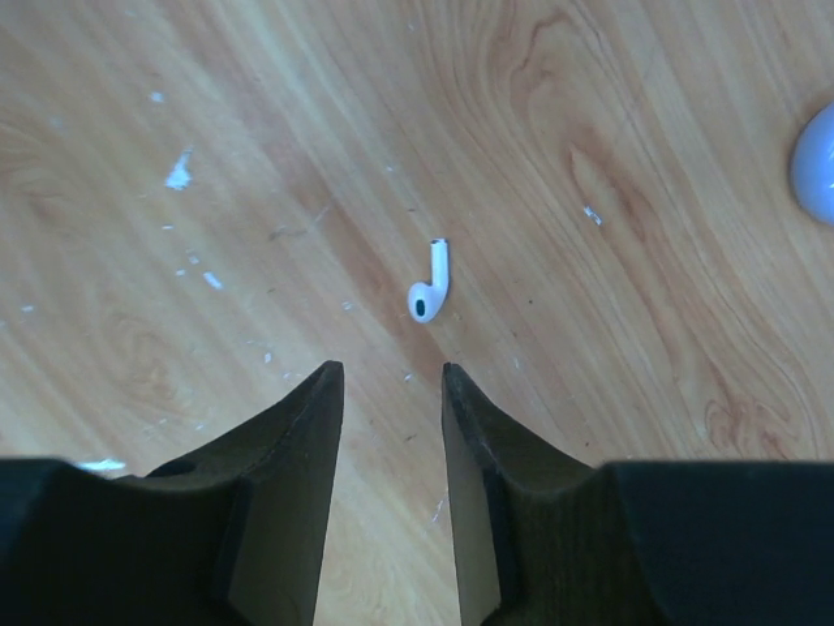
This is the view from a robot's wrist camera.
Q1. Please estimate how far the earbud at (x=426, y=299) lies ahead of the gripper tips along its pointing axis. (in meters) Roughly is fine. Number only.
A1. 0.05

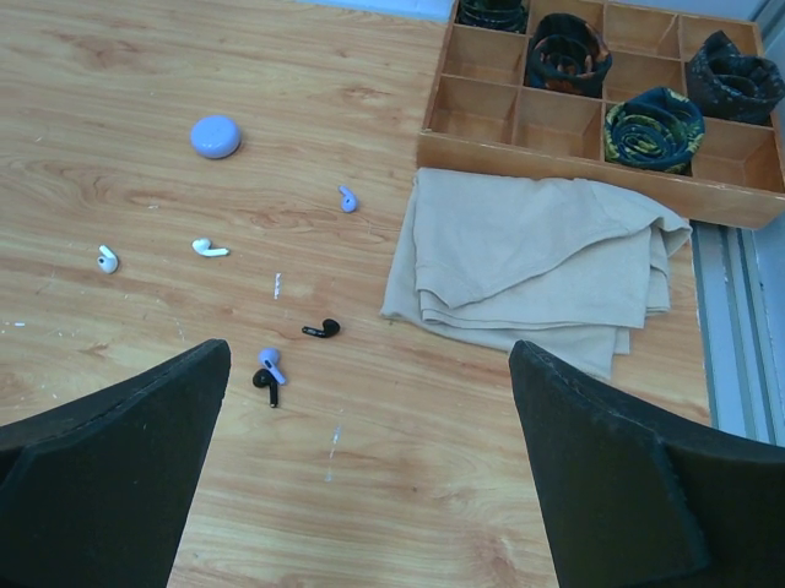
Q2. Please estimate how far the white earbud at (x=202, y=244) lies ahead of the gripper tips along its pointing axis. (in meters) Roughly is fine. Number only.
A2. 0.23

